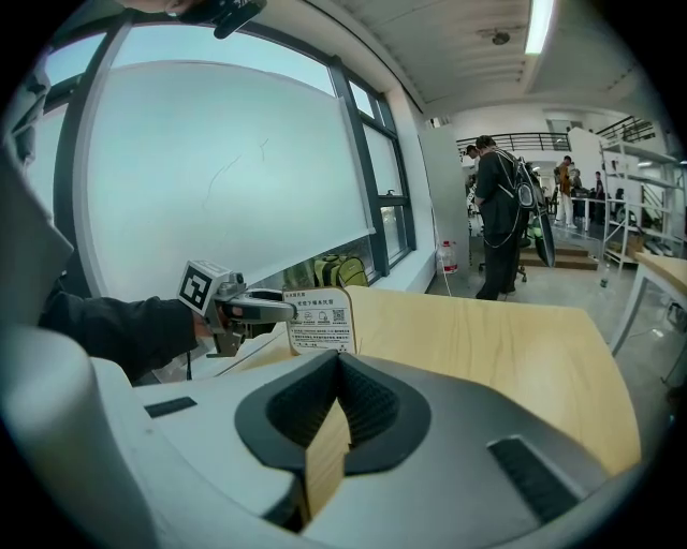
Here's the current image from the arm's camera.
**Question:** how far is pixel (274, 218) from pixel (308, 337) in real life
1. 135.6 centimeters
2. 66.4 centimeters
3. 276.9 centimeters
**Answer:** 2.

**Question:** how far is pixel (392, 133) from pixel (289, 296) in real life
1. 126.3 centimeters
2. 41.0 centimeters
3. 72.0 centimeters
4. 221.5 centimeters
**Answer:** 4.

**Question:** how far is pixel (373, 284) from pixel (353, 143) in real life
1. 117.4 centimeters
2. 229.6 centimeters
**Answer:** 1.

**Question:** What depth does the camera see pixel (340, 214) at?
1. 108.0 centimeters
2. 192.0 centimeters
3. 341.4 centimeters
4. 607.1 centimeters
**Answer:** 1.

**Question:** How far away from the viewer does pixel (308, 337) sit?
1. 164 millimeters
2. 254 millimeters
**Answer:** 2.

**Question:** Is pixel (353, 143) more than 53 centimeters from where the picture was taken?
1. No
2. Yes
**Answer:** 2.

